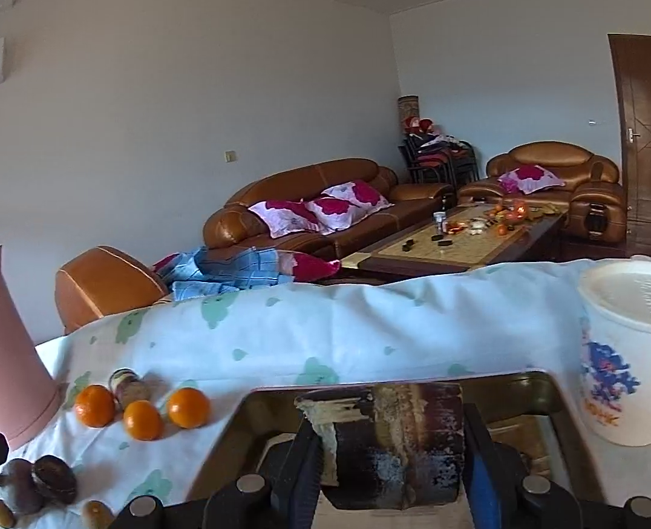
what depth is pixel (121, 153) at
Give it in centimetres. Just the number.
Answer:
223.6
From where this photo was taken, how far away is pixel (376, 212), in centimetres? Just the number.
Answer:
295.6
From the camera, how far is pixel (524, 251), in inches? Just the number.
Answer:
56.5
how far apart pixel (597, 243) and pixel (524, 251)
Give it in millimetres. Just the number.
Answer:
1654
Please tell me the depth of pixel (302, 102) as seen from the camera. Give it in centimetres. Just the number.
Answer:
333.8
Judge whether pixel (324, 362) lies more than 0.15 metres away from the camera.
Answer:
yes
